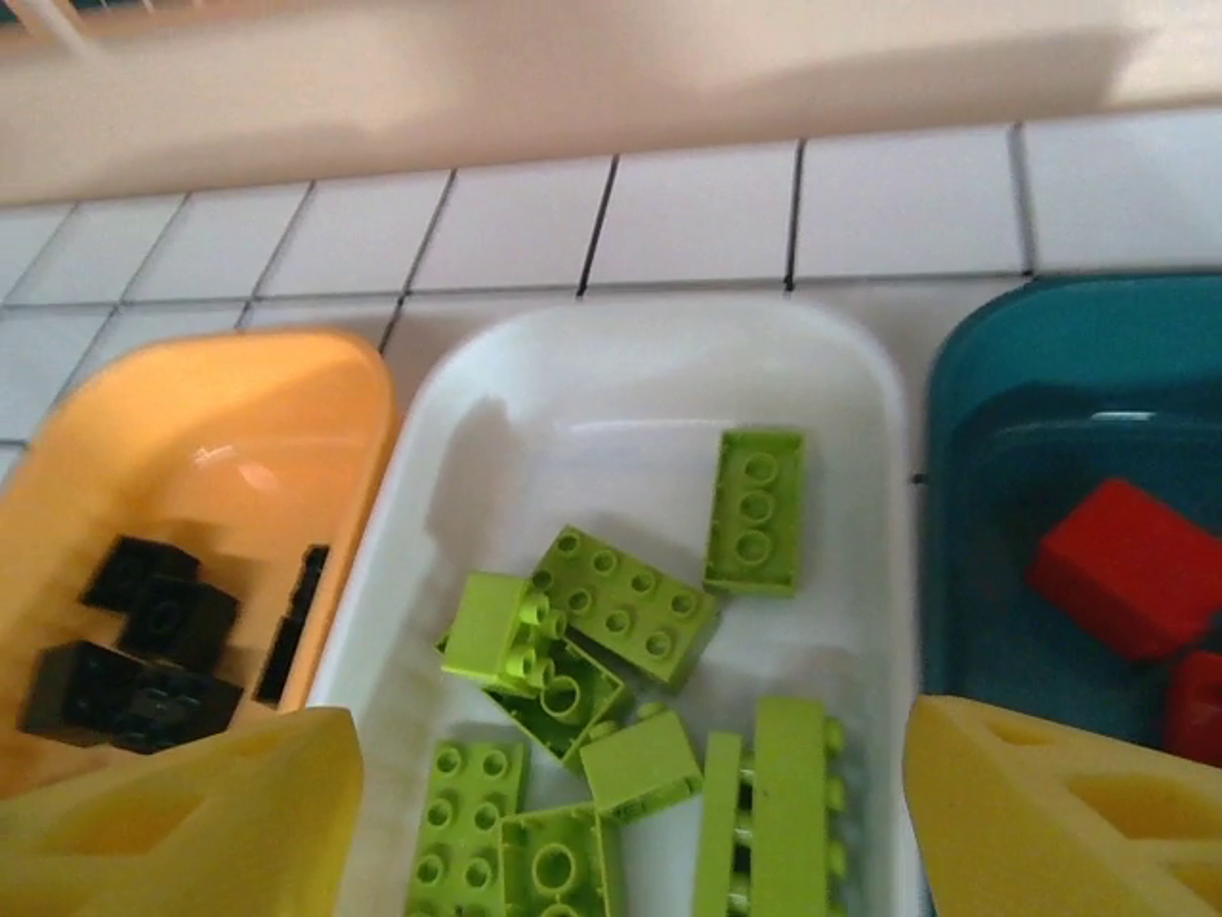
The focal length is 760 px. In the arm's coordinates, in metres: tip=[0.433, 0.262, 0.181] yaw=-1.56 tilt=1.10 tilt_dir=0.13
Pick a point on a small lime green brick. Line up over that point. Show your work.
Small lime green brick: at (506, 625)
Spot straight below the gripper: (742, 878)
Gap right in the picture ≈ -0.060 m
Gap up in the picture ≈ 0.067 m
Picture right, in the arm's axes = (cos(yaw), sin(yaw)) = (cos(-1.56), sin(-1.56)) = (0.011, -1.000)
Picture up, in the arm's axes = (-sin(yaw), cos(yaw)) = (1.000, 0.011)
Move = gap right * picture right + gap up * picture up = -0.060 * (0.011, -1.000) + 0.067 * (1.000, 0.011) = (0.066, 0.061) m
Target = tip + move = (0.433, 0.262) + (0.066, 0.061) = (0.499, 0.323) m
Length of the move = sqrt(0.066^2 + 0.061^2) = 0.090 m
Lined up before moving (within 0.02 m)? 0.090 >= 0.02, so no
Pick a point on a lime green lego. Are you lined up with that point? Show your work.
Lime green lego: at (753, 553)
Spot straight below the gripper: (742, 878)
Gap right in the picture ≈ 0.013 m
Gap up in the picture ≈ 0.103 m
Picture right, in the arm's axes = (cos(yaw), sin(yaw)) = (cos(-1.56), sin(-1.56)) = (0.011, -1.000)
Picture up, in the arm's axes = (-sin(yaw), cos(yaw)) = (1.000, 0.011)
Move = gap right * picture right + gap up * picture up = 0.013 * (0.011, -1.000) + 0.103 * (1.000, 0.011) = (0.103, -0.012) m
Target = tip + move = (0.433, 0.262) + (0.103, -0.012) = (0.536, 0.250) m
Length of the move = sqrt(0.103^2 + (-0.012)^2) = 0.104 m
Lined up (within 0.02 m)? 0.104 >= 0.02, so no
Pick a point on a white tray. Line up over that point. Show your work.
White tray: at (583, 415)
Spot straight below the gripper: (742, 878)
Gap right in the picture ≈ -0.048 m
Gap up in the picture ≈ 0.173 m
Picture right, in the arm's axes = (cos(yaw), sin(yaw)) = (cos(-1.56), sin(-1.56)) = (0.011, -1.000)
Picture up, in the arm's axes = (-sin(yaw), cos(yaw)) = (1.000, 0.011)
Move = gap right * picture right + gap up * picture up = -0.048 * (0.011, -1.000) + 0.173 * (1.000, 0.011) = (0.172, 0.050) m
Target = tip + move = (0.433, 0.262) + (0.172, 0.050) = (0.605, 0.312) m
Length of the move = sqrt(0.172^2 + 0.050^2) = 0.179 m
Lined up before moving (within 0.02 m)? 0.179 >= 0.02, so no
